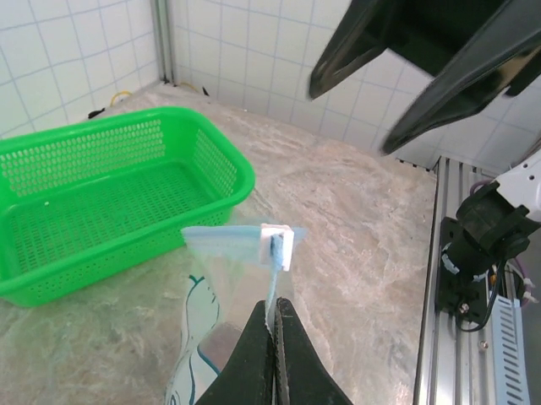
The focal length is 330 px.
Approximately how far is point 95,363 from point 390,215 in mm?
499

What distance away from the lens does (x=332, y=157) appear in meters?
0.704

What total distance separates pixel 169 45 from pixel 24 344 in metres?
0.745

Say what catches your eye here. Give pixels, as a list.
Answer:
- thin light-blue zipper strip (225,237)

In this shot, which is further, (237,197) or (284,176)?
(284,176)

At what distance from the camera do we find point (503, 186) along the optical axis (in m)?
0.421

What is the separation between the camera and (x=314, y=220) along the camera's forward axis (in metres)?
0.567

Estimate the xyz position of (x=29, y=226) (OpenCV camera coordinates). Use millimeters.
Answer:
(-356, 33, 485)

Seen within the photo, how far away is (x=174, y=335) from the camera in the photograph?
15.85 inches

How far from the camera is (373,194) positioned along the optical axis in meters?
0.632

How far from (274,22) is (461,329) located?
0.685m

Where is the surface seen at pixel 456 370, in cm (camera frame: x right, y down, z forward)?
(23.5, 20.9, 41.0)

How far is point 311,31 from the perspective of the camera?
0.705 meters

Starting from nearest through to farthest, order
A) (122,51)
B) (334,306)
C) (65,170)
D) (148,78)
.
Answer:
(334,306) → (65,170) → (122,51) → (148,78)

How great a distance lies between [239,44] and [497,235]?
66.9 centimetres

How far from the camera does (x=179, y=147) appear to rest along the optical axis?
615 mm

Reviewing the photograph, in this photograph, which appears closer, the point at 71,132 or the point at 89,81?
the point at 71,132

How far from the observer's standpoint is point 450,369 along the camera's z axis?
0.411 m
